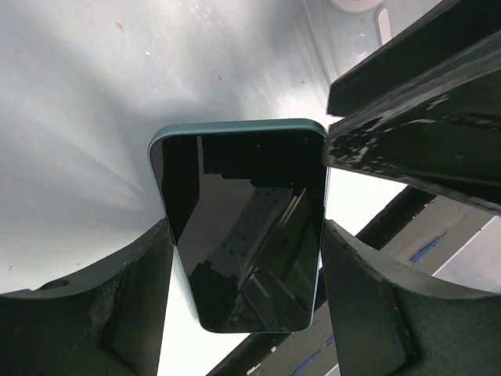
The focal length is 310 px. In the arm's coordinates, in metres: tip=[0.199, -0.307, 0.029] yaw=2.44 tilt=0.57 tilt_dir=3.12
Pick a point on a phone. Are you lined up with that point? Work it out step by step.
Phone: pixel (243, 184)
Where the gripper would land: (249, 226)
Gap right in the picture ~ -0.007 m
Gap up in the picture ~ 0.030 m
Picture right, in the arm's axes = (cos(yaw), sin(yaw)) = (cos(2.44), sin(2.44)) = (-0.764, 0.645)
Picture up, in the arm's axes = (-sin(yaw), cos(yaw)) = (-0.645, -0.764)
Move = gap right * picture right + gap up * picture up = -0.007 * (-0.764, 0.645) + 0.030 * (-0.645, -0.764) = (-0.014, -0.027) m
Goal = tip + move = (0.199, -0.307) + (-0.014, -0.027) = (0.185, -0.334) m
Length of the move = sqrt((-0.014)**2 + (-0.027)**2) = 0.030 m
Lined up (within 0.02 m)? 0.030 >= 0.02, so no
